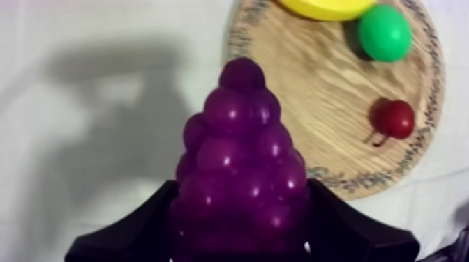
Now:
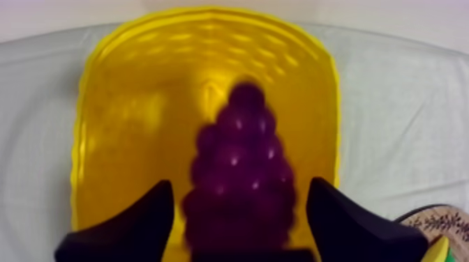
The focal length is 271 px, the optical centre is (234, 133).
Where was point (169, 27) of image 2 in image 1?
out of view
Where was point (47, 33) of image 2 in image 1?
out of view
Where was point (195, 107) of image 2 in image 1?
out of view
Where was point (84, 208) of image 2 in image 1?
out of view
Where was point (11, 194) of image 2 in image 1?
out of view
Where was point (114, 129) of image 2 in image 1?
out of view
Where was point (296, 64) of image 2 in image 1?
out of view
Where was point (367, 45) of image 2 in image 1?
out of view
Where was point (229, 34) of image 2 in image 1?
out of view
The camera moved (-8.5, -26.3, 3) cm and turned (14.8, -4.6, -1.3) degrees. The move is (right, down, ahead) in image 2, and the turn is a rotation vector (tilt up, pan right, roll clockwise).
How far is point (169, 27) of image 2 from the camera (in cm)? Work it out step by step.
In image 1: out of view, so can't triangulate
Depth by eye ≈ 20.1 cm
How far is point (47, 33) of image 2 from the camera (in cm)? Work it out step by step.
In image 1: out of view, so can't triangulate
Depth by eye ≈ 29.2 cm
